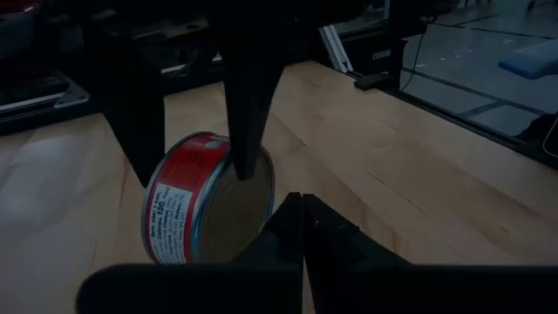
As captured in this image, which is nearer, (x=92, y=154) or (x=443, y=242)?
(x=443, y=242)

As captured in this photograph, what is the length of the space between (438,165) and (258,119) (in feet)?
0.586

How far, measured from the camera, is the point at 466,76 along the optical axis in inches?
95.01

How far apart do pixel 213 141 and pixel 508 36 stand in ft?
14.103

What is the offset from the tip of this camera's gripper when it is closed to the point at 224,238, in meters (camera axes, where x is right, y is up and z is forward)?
(-0.039, -0.021, 0.034)

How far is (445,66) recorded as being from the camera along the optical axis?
266.6cm

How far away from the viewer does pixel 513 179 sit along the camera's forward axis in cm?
21.7

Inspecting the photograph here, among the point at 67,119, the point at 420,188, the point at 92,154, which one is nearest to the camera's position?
the point at 420,188

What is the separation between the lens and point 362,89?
0.393m

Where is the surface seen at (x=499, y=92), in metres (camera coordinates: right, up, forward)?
(1.640, 0.501, 2.099)

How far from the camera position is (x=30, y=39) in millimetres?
129

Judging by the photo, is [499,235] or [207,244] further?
[499,235]

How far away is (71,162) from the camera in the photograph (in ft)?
1.062

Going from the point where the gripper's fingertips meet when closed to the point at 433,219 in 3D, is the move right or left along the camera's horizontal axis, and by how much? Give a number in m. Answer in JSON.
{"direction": "right", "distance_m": 0.095}

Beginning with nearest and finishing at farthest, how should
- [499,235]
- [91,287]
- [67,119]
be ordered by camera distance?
[91,287] < [499,235] < [67,119]

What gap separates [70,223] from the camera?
23.6cm

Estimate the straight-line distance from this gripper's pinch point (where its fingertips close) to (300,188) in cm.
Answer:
12.8

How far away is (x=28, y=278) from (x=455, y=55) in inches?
139.26

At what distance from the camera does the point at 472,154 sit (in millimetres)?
247

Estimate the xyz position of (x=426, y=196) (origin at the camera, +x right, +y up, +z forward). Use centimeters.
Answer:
(11.0, -2.8, 21.3)

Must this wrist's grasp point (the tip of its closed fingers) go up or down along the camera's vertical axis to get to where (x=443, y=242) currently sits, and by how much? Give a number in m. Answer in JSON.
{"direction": "down", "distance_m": 0.033}

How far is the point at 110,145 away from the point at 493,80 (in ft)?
9.237

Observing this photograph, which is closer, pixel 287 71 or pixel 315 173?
pixel 315 173

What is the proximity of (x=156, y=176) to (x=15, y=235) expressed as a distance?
19.1 centimetres

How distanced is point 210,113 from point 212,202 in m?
0.277

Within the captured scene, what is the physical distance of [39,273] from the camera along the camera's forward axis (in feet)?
0.643

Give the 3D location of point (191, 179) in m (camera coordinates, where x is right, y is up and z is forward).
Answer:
(-0.043, -0.009, 0.134)
